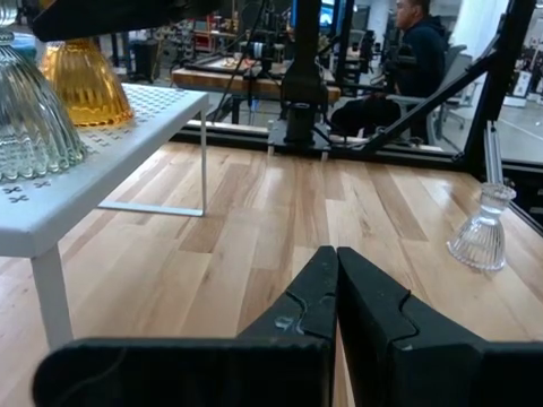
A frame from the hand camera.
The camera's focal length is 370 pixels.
Of the spot at pixel <468, 278> and the spot at pixel <157, 171>, which lies nearer to the camera?
Should be the spot at pixel <468, 278>.

From the camera, how far is the spot at pixel <269, 369>, in centimeters?
Depth: 3.5 cm.

Which object has the greater depth, the spot at pixel <522, 239> or the spot at pixel <84, 282>?
The spot at pixel <522, 239> is the more distant one.

How far does the spot at pixel <444, 243> lie from the point of view of this shot, in centimeters?
Around 43.6 cm.

Camera distance of the spot at pixel <260, 219>, in centimeters?
Somewhere near 45.8 cm.

